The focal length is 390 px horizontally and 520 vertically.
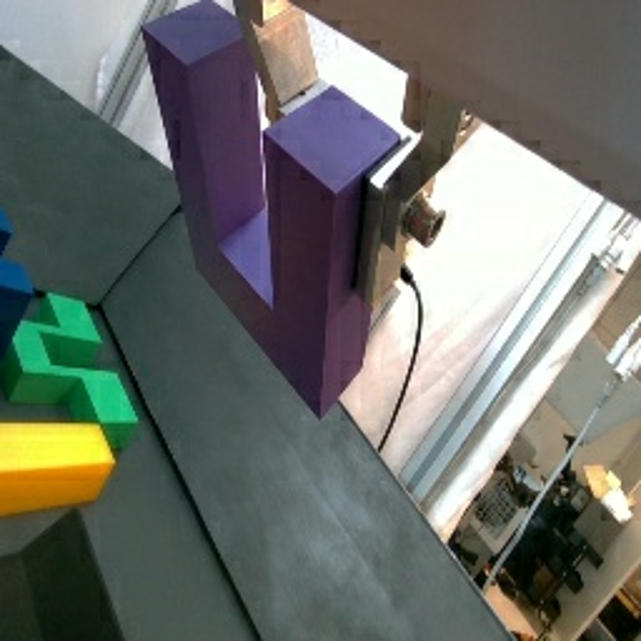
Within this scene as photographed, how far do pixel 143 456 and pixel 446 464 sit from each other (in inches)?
14.34

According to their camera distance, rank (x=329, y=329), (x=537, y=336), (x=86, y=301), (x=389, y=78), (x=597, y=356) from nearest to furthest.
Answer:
(x=329, y=329) < (x=537, y=336) < (x=86, y=301) < (x=389, y=78) < (x=597, y=356)

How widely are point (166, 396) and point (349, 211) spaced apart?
421 mm

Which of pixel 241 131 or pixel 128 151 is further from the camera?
pixel 128 151

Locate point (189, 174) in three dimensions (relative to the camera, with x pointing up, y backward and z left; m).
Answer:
(0.059, -0.207, 0.066)

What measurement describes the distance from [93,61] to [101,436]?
0.83 meters

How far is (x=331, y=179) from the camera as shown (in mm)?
129

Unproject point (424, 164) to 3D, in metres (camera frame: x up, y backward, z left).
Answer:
(0.039, -0.129, -0.037)

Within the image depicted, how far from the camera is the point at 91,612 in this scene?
0.861 ft

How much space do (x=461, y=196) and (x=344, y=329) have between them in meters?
0.47

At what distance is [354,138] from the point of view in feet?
0.46

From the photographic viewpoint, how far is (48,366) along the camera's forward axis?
378 millimetres

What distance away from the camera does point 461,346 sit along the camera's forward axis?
0.54 m

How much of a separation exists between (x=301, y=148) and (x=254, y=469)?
1.213 ft

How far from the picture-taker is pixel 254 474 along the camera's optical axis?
45.4 centimetres

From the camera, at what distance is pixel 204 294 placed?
1.903 ft

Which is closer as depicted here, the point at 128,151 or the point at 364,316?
the point at 364,316

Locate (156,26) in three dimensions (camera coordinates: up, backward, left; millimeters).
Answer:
(101, -176, 71)

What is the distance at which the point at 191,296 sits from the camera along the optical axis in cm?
57.5

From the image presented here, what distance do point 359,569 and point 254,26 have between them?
1.297 feet

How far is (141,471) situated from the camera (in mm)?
418

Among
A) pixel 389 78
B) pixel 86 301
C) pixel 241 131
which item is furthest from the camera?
pixel 389 78

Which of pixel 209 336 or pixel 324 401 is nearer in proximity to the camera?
pixel 324 401
